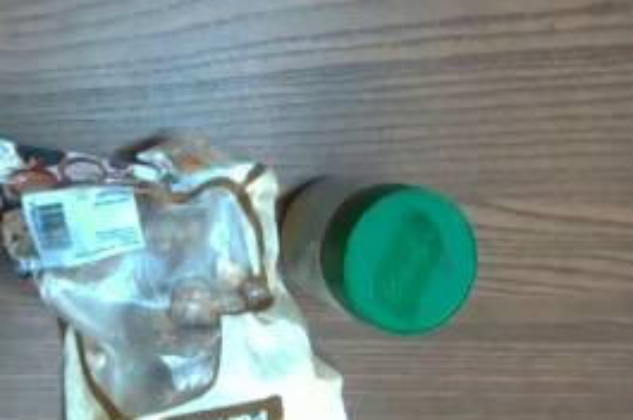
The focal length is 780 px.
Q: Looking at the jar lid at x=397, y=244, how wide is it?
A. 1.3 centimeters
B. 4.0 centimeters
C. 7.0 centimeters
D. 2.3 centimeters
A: C.
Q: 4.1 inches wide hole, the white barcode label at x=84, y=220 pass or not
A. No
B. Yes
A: B.
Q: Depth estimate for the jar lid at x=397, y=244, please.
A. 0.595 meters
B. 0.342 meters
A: B.
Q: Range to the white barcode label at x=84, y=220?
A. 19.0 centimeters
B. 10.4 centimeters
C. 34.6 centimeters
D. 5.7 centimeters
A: C.
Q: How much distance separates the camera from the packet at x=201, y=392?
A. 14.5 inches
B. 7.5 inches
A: A.
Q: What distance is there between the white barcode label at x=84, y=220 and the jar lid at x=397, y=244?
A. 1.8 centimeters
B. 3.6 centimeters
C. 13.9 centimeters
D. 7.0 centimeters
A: C.
